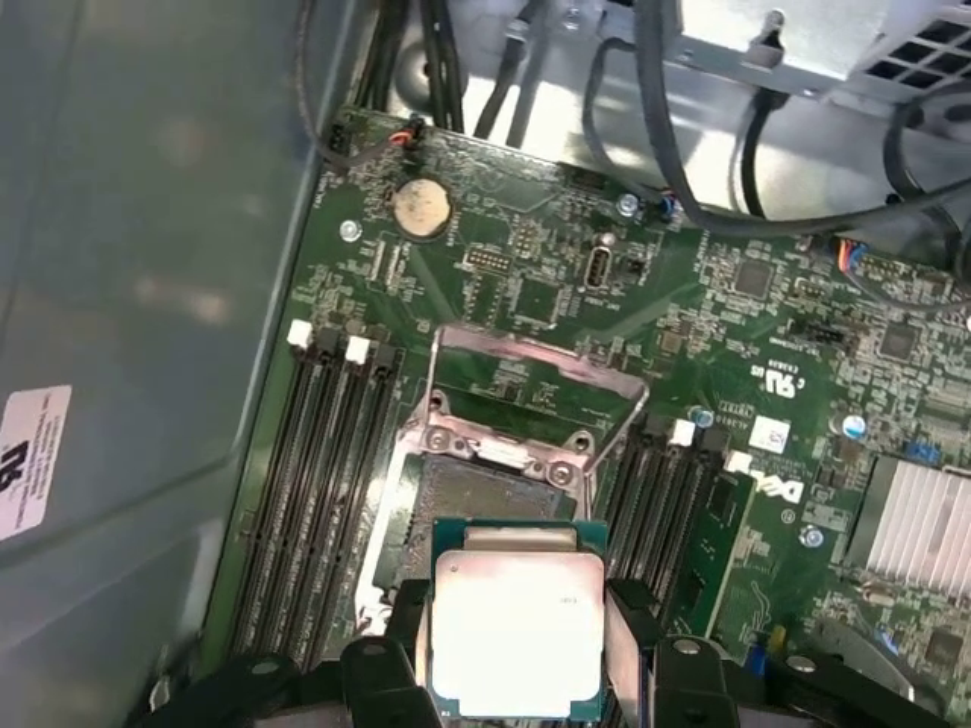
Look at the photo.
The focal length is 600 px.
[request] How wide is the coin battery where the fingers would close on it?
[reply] I'd estimate 0.020 metres.
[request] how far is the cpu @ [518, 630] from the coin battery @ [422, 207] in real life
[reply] I'd say 0.143 metres.
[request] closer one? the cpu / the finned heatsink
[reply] That would be the cpu.
